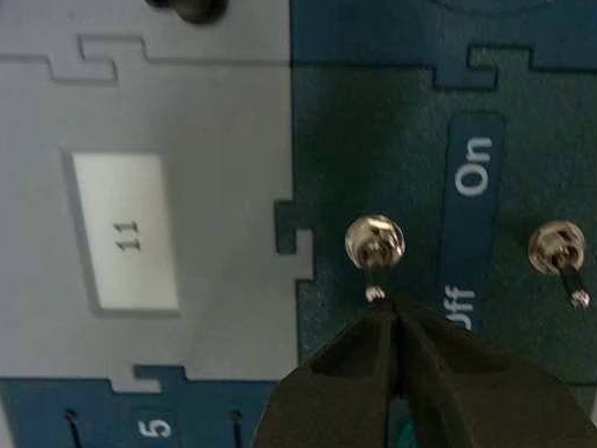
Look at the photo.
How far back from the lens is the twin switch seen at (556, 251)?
13.7 centimeters
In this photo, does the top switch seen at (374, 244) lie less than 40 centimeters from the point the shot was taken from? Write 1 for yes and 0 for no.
1
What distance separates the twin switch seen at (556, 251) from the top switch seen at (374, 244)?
5.3 centimeters
